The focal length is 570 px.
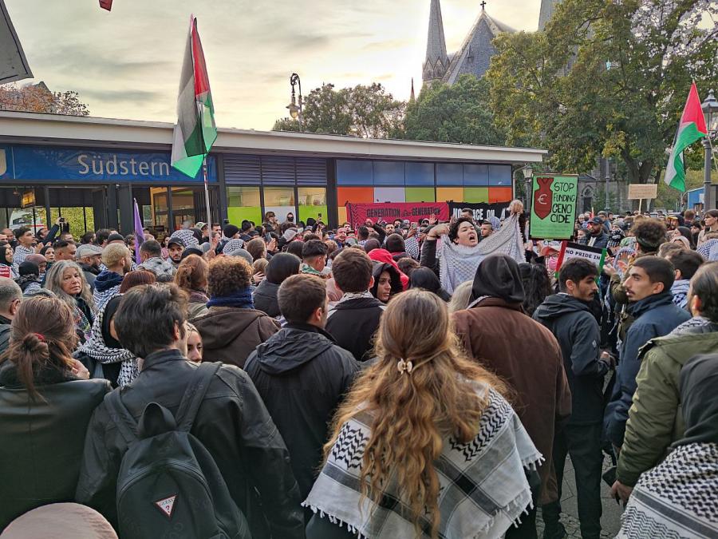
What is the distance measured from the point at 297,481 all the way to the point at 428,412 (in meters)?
1.31

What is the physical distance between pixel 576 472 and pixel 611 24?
98.8 ft

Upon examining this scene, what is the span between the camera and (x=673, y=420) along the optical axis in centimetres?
258

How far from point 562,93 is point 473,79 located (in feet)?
73.4

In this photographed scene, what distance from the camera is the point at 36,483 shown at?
2.35 meters

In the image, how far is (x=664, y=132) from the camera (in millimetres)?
29047

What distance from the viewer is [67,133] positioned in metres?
15.2

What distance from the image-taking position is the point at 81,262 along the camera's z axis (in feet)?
24.6

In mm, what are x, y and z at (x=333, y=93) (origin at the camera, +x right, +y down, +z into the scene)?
(-2264, -15326, 50031)

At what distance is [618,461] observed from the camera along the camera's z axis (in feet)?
9.54

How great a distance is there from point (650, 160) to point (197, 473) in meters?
32.4

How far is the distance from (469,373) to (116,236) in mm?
7760

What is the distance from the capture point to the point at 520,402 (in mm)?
3041

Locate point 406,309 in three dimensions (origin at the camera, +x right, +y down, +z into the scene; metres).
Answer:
(0.17, 0.14, 2.04)

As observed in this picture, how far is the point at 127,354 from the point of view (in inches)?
146

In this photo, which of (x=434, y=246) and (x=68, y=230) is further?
(x=68, y=230)

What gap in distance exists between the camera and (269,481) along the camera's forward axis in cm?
258

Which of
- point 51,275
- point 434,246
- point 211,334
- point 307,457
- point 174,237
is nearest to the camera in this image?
point 307,457

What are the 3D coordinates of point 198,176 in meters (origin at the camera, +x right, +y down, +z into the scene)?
(-5.23, -3.04, 18.64)

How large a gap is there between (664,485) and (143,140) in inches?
673

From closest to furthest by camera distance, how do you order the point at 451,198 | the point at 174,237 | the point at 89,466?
the point at 89,466 → the point at 174,237 → the point at 451,198

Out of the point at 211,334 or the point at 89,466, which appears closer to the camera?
the point at 89,466

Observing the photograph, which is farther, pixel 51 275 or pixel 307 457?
pixel 51 275
